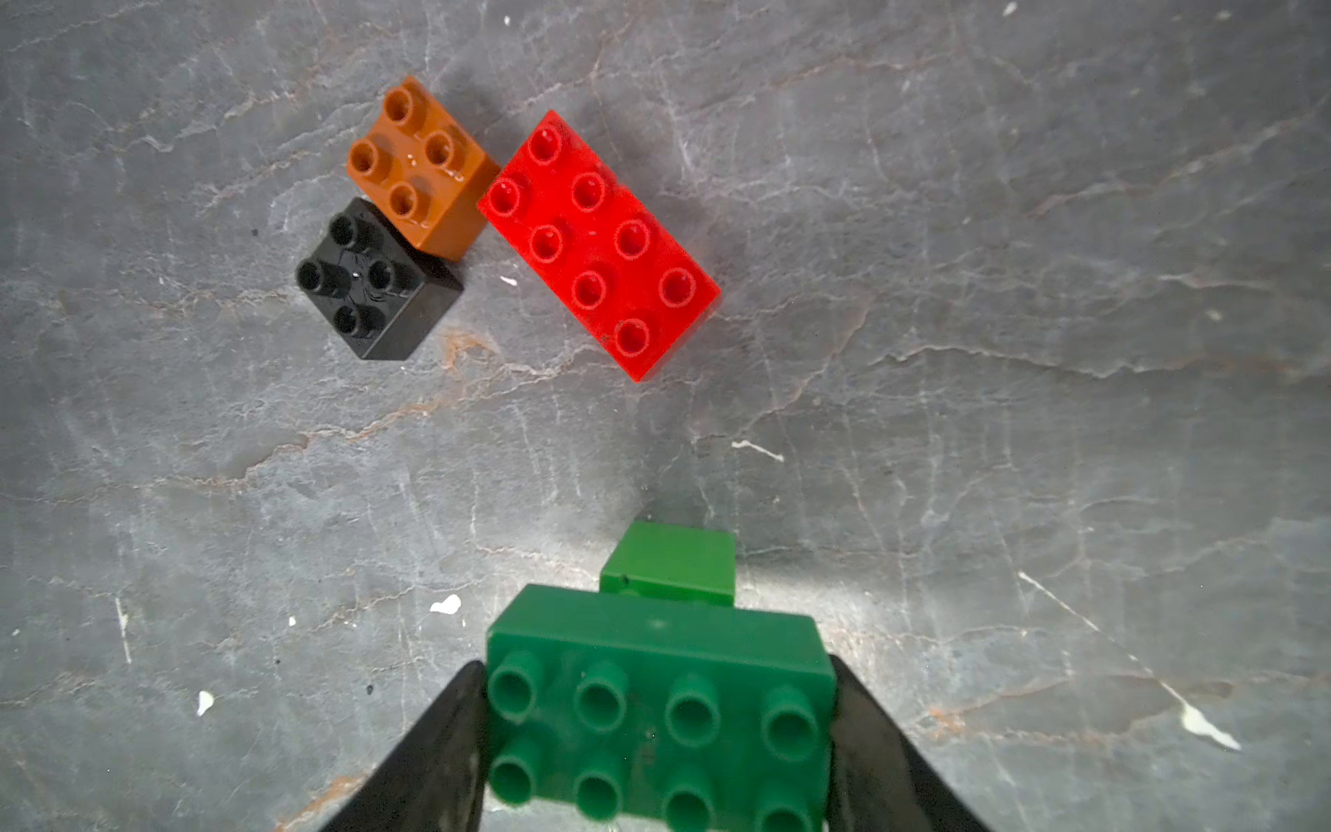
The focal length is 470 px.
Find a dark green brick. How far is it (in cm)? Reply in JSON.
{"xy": [654, 634], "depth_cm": 8.7}
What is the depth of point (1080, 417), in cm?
12.3
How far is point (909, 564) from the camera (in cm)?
13.3
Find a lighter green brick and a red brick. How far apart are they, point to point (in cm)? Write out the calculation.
Lighter green brick: pixel (670, 565), depth ≈ 12.2 cm
Red brick: pixel (597, 245), depth ≈ 12.3 cm
Difference in the image plane ≈ 8.1 cm
Depth difference = 12.3 - 12.2 = 0.1 cm
Total distance = √(difference in the image plane² + depth difference²) = √(8.1² + 0.1²) = 8.1 cm
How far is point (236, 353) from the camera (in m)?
0.167
